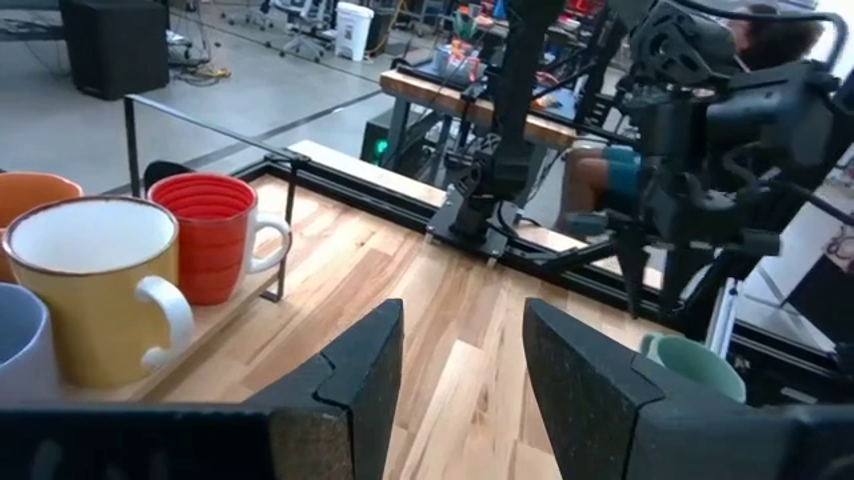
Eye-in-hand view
Q: Is the orange mug @ [31, 188] inside 32 inches of the manipulator's finger tips?
A: yep
Q: Determine the axial distance between the fingertips and the red mug @ [211, 200].
A: Approximately 11.9 inches.
Q: Does the red mug @ [211, 200] appear on the left or right relative to the tool tip?
A: The answer is left.
Q: The gripper tips — how far from the white handle @ [155, 291]?
A: It's 9.7 inches.
